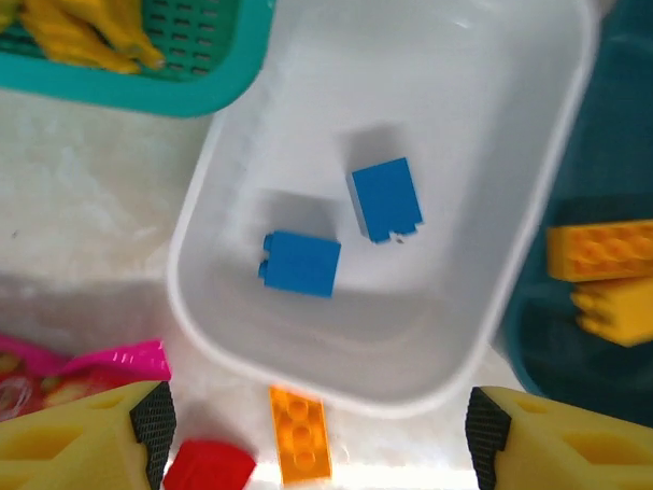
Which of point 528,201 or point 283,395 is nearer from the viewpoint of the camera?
point 528,201

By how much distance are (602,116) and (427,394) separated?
0.694ft

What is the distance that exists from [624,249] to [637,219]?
39mm

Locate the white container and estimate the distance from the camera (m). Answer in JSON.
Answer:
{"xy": [485, 312], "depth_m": 0.214}

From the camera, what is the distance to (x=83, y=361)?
0.224m

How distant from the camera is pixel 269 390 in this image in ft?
0.824

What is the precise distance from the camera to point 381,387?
0.737 feet

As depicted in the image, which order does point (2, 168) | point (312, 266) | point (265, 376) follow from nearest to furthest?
point (265, 376) → point (312, 266) → point (2, 168)

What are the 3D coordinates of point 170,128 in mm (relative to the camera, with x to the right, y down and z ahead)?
(-97, -72, 261)

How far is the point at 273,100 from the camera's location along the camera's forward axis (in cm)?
25.7

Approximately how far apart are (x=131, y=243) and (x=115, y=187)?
36 millimetres

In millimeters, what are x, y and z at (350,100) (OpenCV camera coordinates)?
(15, -90, 264)

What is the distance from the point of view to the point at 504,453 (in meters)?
0.078

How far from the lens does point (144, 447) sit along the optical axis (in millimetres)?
80

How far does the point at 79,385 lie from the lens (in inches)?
8.87

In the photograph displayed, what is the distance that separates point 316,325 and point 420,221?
9.2 cm

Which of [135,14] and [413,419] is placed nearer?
[135,14]

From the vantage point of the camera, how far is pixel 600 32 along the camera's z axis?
222 mm
